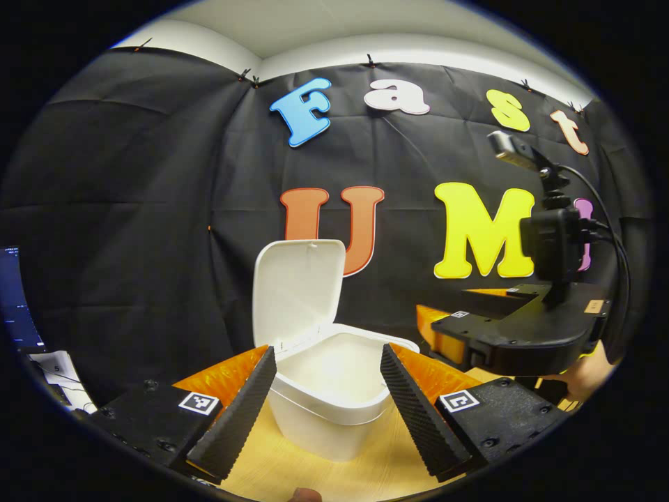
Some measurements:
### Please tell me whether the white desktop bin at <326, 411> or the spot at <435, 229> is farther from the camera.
The spot at <435, 229>

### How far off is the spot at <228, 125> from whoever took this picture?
687 mm

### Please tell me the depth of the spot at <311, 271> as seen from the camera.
324 mm

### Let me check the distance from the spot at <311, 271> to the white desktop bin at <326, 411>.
217 mm

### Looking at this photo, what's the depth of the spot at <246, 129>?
694 mm

